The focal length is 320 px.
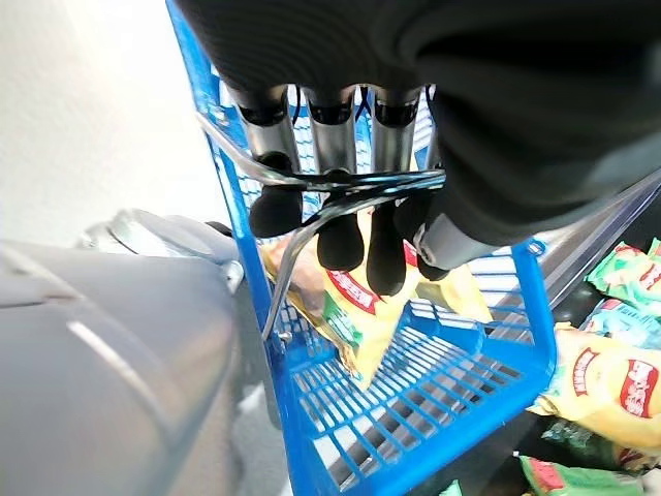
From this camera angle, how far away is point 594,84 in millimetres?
42

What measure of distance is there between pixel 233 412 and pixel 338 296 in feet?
1.526

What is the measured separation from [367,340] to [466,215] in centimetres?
26.4

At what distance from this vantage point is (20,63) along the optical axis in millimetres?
559

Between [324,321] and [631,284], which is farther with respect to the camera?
[631,284]

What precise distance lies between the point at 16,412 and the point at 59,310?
6.0 centimetres

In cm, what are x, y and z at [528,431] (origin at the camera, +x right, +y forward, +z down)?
(35.2, 59.9, 30.4)

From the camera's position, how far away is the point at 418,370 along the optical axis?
1.216 ft

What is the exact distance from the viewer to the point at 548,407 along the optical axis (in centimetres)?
57.3

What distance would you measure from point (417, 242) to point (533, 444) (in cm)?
68.1

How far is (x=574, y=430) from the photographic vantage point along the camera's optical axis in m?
0.584

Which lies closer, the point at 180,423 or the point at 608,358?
the point at 180,423

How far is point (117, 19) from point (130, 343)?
726 millimetres

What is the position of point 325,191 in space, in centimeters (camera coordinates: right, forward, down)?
(-0.4, 11.8, -2.7)

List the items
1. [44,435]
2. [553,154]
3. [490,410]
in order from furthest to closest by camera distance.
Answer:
[490,410] → [44,435] → [553,154]

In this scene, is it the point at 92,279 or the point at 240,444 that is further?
the point at 240,444

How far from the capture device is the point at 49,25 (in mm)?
561

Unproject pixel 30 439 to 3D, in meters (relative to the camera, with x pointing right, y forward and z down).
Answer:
(-0.099, 0.103, 0.056)

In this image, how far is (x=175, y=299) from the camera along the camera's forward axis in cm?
24.4

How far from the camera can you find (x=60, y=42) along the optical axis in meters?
0.574

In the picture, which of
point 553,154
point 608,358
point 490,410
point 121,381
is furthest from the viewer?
point 608,358

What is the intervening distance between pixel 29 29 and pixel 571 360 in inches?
44.55

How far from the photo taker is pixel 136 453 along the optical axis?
143 mm
